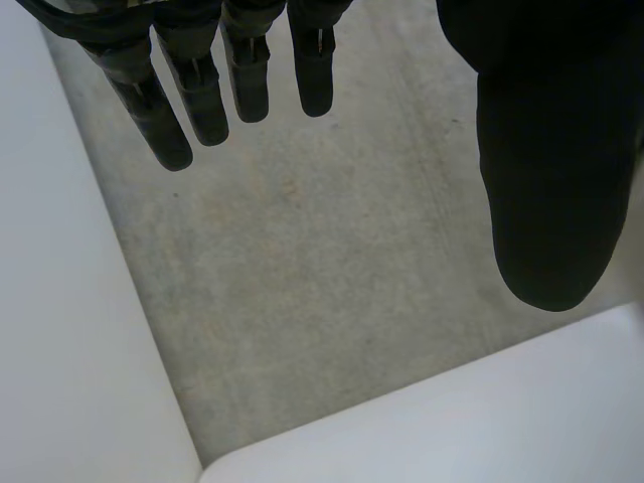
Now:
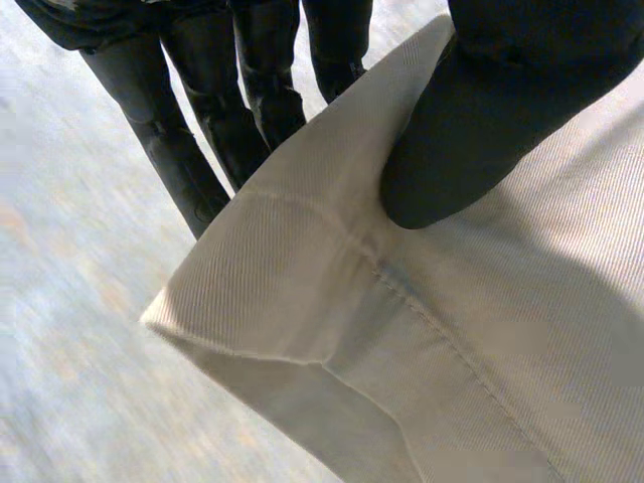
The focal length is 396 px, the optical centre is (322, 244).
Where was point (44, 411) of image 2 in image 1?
[197, 243]
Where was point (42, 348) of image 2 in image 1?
[204, 203]
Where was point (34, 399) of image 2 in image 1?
[193, 234]
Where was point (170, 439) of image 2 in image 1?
[267, 288]
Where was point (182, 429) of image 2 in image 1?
[276, 284]
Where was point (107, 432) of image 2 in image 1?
[231, 269]
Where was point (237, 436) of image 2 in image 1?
[309, 301]
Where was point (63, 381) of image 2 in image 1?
[212, 229]
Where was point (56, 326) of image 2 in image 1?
[216, 192]
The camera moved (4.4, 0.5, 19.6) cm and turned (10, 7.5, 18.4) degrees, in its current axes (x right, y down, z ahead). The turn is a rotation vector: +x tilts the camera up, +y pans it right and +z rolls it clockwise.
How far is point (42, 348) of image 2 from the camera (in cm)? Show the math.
Same point in image 1: (204, 203)
Lens distortion: small
Corrected for the turn = (204, 203) rotated by (-10, -7.5, -18.4) degrees = (149, 321)
Parallax in x = 149 - 42 = 107 px
Pixels from centre = 149 - 322 = -173 px
Depth = (focal length * move right - pixels from centre * move ahead) / parallax = (396 * 4.4 - (-173) * 19.6) / 107 = (1742.4 - (-3390.8)) / 107 = 5133.2 / 107 = 48.0 cm
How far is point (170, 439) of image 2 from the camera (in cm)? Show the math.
Same point in image 1: (267, 288)
Lens distortion: small
Corrected for the turn = (267, 288) rotated by (-10, -7.5, -18.4) degrees = (240, 386)
Parallax in x = 240 - 170 = 70 px
Pixels from centre = 240 - 322 = -82 px
Depth = (focal length * move right - pixels from centre * move ahead) / parallax = (396 * 4.4 - (-82) * 19.6) / 70 = (1742.4 - (-1607.2)) / 70 = 3349.6 / 70 = 47.9 cm
